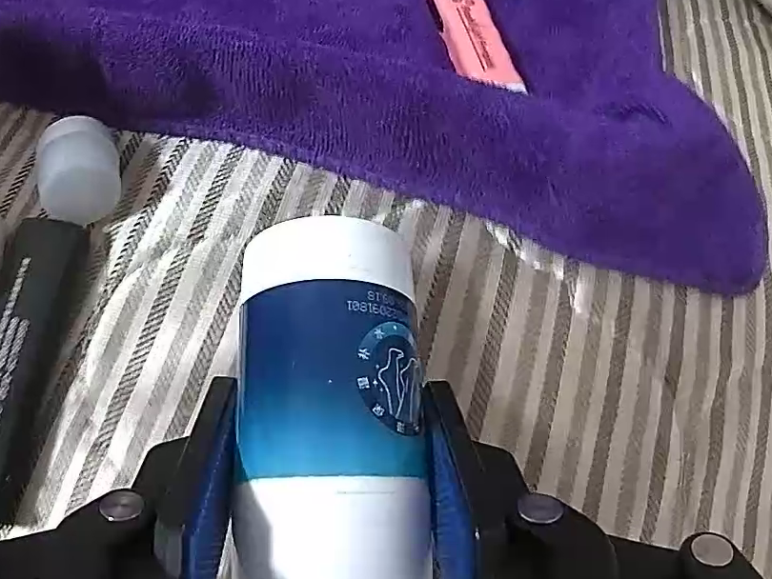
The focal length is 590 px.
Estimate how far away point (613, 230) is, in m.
0.13
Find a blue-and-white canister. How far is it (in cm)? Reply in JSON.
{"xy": [332, 495], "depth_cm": 8.3}
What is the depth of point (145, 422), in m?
0.13
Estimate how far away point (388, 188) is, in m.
0.15
